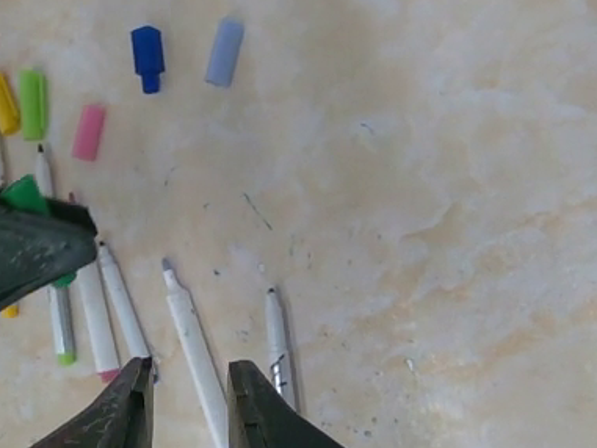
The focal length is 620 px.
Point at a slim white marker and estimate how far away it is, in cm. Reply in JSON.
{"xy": [182, 307], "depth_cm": 32.4}
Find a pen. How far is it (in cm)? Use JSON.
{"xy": [60, 310], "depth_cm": 36.7}
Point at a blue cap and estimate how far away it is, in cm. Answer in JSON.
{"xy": [148, 41], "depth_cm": 32.3}
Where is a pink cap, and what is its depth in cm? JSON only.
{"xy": [91, 119], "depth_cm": 34.8}
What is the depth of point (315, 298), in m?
0.297
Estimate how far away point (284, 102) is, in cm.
29.8
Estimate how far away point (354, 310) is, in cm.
28.8
